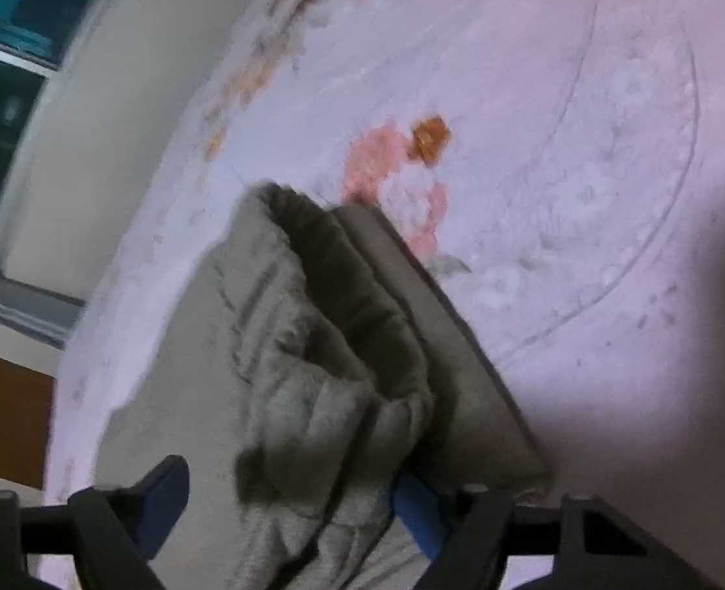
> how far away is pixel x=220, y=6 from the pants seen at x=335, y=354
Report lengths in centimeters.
175.3 cm
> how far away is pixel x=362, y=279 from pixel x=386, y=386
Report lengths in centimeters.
4.4 cm
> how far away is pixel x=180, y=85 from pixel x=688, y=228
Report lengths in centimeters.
176.7 cm
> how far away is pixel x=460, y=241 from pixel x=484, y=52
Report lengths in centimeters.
11.1 cm
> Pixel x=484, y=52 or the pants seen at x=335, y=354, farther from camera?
pixel x=484, y=52
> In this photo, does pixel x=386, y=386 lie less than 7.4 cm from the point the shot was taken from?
no
